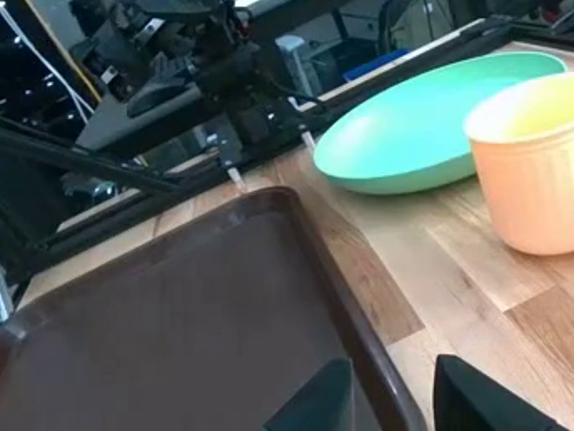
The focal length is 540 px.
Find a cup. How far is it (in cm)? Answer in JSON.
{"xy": [541, 181], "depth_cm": 30.9}
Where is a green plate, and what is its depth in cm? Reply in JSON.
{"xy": [392, 149], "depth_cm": 58.1}
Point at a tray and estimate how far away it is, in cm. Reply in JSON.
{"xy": [104, 395], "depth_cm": 42.3}
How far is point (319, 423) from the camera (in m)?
0.074
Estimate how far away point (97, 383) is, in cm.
44.1
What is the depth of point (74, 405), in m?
0.429
